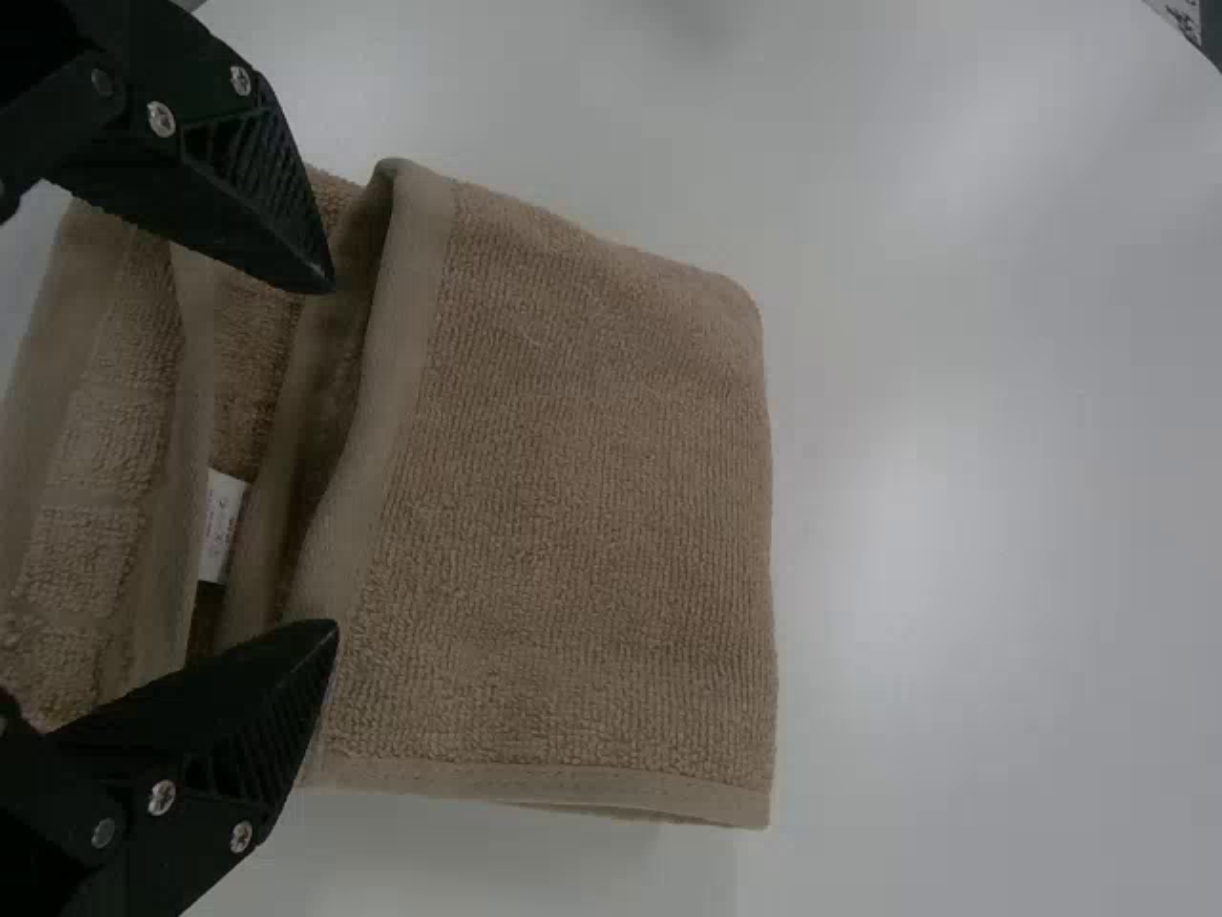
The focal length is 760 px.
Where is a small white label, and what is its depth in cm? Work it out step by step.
Pixel: (222, 522)
Endpoints: (215, 583), (227, 475)
Size in the image = √((227 - 215)² + (583 - 475)²) = 109 px
Physical size ≈ 2.9 cm
Distance from the camera = focal length · physical size / size in the image = 760 · 2.9 / 109 = 20.2 cm
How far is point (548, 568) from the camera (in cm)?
20.9
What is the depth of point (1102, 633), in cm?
35.5
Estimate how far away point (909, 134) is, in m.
0.44
